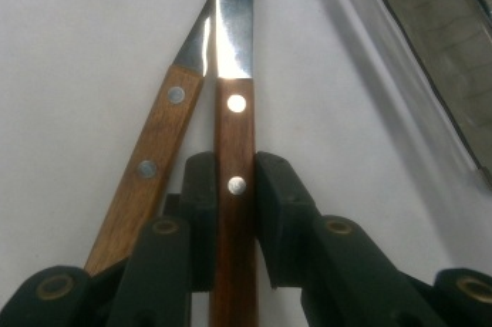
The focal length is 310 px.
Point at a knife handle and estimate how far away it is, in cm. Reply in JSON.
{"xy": [135, 202], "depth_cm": 10.1}
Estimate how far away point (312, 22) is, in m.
0.12
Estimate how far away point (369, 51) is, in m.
0.12
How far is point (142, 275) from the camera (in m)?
0.05
